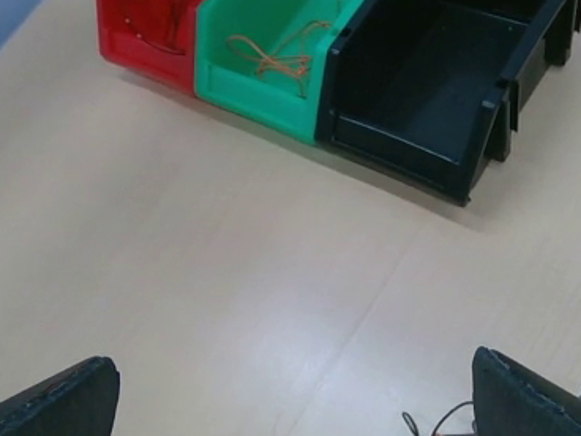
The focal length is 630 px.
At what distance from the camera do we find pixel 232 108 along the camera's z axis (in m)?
0.48

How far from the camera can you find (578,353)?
1.146 feet

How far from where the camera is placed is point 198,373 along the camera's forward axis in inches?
16.42

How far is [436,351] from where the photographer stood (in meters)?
0.38

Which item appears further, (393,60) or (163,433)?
(393,60)

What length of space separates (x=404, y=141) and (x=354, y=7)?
0.324ft

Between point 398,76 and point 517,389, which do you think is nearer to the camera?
point 517,389

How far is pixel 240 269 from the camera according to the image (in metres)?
0.45

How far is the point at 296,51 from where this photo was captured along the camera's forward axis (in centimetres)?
53.1

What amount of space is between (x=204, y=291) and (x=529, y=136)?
251mm

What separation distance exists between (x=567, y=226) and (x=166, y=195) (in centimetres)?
29.6

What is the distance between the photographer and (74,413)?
0.395ft

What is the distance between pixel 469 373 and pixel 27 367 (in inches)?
12.60

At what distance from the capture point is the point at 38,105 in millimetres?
605

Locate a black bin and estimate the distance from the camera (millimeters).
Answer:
(408, 141), 398 millimeters

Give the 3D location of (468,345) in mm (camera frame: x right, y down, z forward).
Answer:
(109, 78, 372)

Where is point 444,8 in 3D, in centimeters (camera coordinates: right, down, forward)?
(12.0, -16.2, 50.1)

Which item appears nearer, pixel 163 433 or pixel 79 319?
pixel 163 433
